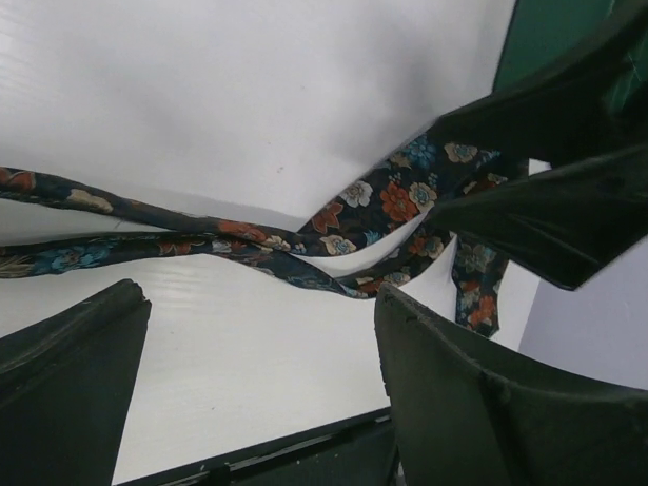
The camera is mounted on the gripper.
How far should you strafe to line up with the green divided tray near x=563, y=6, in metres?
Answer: Estimate: 0.264 m right.
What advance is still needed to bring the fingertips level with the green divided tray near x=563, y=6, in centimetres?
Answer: About 34.3 cm, forward only.
